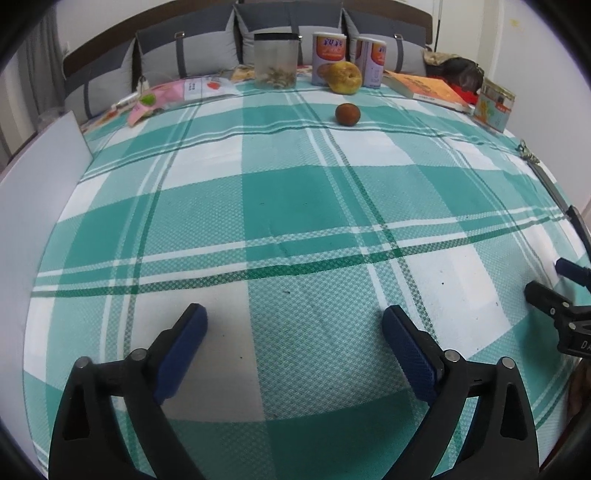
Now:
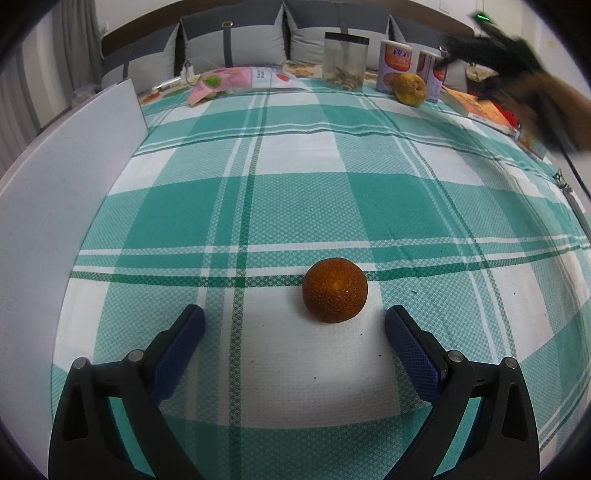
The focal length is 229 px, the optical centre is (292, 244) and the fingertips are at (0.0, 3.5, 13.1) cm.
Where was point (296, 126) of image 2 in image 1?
[211, 134]
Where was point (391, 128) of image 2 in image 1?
[310, 120]
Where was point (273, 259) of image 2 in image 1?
[159, 267]
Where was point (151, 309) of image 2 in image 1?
[78, 316]
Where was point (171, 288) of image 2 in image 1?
[90, 298]
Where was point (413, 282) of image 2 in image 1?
[288, 280]
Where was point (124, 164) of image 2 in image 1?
[71, 192]
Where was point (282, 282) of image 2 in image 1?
[163, 287]
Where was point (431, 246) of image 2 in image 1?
[318, 239]
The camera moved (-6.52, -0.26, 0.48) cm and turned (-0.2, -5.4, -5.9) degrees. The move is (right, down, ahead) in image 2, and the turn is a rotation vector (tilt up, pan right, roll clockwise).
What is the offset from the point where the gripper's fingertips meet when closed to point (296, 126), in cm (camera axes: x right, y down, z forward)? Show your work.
Match in image 1: (211, 134)
Lens distortion: too large to triangulate
Estimated depth ≈ 24.1 cm
Right of the camera ≈ 0.5 cm
Down from the camera ≈ -13.8 cm
Offset = (right, down, depth) − fingertips = (0.5, -13.8, 24.1) − (0.0, 3.5, 13.1) = (0.5, -17.3, 11.0) cm
Between the fingers? no
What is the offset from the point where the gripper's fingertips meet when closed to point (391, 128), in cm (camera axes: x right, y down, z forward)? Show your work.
Match in image 1: (310, 120)
Lens distortion: too large to triangulate
Estimated depth ≈ 24.6 cm
Right of the camera ≈ 12.7 cm
Down from the camera ≈ -14.9 cm
Offset = (right, down, depth) − fingertips = (12.7, -14.9, 24.6) − (0.0, 3.5, 13.1) = (12.7, -18.4, 11.5) cm
Between the fingers? no
